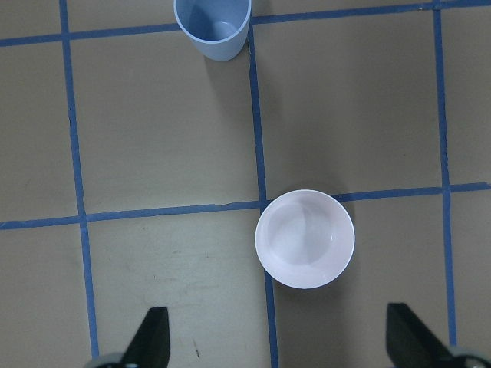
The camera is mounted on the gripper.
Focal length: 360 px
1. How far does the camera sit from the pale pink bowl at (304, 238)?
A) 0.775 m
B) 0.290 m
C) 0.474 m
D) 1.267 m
C)
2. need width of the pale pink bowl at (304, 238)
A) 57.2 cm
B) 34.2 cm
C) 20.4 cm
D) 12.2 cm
D)
